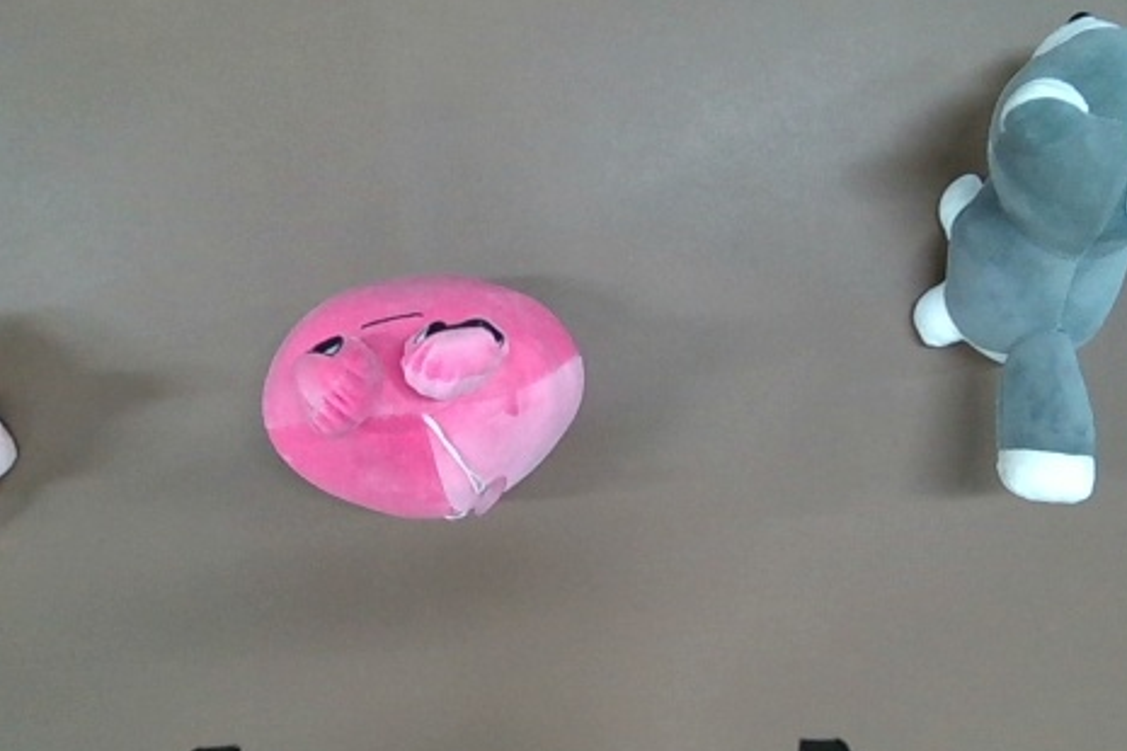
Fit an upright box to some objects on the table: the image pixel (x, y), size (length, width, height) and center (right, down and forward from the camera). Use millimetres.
1. pink plush toy: [432, 396], [152, 147, 193], [-77, 8, 547] mm

